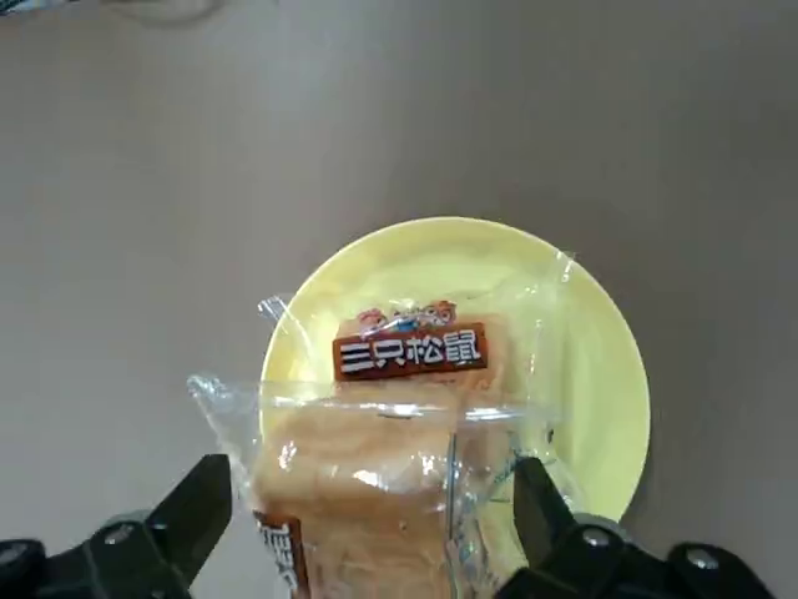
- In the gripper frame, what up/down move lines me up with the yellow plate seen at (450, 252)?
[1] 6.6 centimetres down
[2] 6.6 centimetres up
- 2
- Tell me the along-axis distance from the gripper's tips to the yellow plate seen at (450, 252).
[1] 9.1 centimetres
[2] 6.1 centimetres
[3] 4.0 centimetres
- 1
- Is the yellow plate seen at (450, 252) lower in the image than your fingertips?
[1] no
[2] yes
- 1
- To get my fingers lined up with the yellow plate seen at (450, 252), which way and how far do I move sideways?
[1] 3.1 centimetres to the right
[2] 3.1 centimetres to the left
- 1
